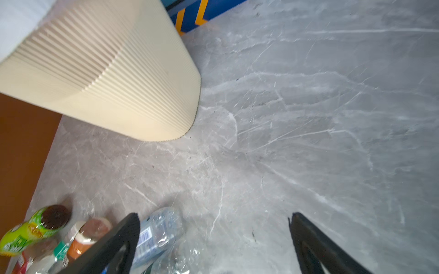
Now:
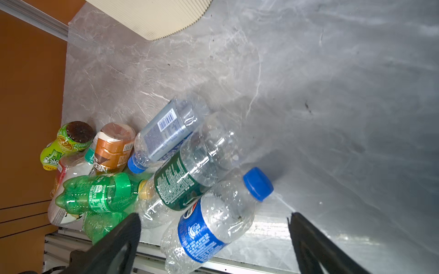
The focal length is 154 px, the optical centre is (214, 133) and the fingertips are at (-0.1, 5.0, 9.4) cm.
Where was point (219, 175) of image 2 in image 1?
out of view
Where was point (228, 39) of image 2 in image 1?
[201, 161]
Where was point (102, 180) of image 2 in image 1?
out of view
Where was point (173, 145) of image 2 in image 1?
[145, 261]
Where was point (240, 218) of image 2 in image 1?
out of view
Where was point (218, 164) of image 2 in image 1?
out of view
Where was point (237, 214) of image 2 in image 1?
out of view
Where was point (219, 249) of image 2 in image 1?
out of view
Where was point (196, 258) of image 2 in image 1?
out of view
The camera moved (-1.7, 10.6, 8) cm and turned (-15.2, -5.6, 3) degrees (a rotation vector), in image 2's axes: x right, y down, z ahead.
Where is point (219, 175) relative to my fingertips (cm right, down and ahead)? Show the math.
Match in image 1: out of view, so can't triangulate
Estimated depth ≈ 18.1 cm
Right of the camera ≈ 0.6 cm
Down from the camera ≈ 4.7 cm
Offset = (right, down, depth) − fingertips = (0.6, 4.7, 18.1) − (-0.1, 5.0, 9.4) = (0.7, -0.3, 8.7) cm
If I closed now, would that point be between the fingertips? no
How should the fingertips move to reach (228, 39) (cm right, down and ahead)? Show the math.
Match in image 1: (201, 161)
Lens distortion: small, but non-square pixels can throw off triangulation
Estimated depth ≈ 23.9 cm
Right of the camera ≈ 2.2 cm
Down from the camera ≈ -13.6 cm
Offset = (right, down, depth) − fingertips = (2.2, -13.6, 23.9) − (-0.1, 5.0, 9.4) = (2.3, -18.6, 14.5) cm
If I closed now, would that point be between the fingertips? no
